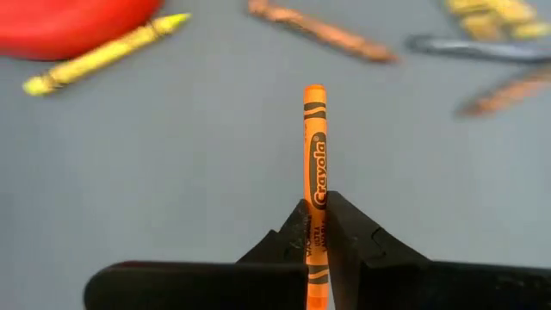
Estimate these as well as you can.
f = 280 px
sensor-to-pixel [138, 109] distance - 154 mm
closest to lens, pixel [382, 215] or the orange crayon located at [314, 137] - the orange crayon located at [314, 137]
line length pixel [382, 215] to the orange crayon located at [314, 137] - 91 mm
